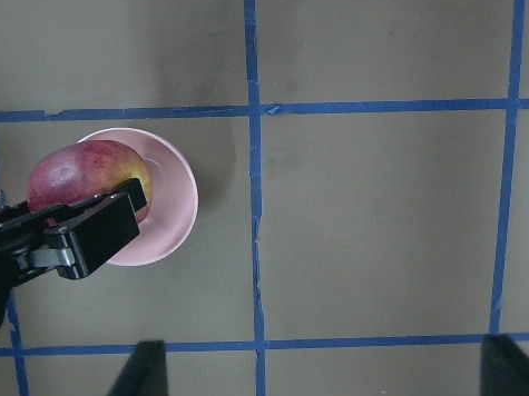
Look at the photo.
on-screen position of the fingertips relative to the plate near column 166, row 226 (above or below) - below
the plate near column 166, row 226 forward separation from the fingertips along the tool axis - 30.9 centimeters
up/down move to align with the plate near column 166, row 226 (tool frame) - 3.2 centimeters down
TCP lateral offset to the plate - 12.0 centimeters to the left
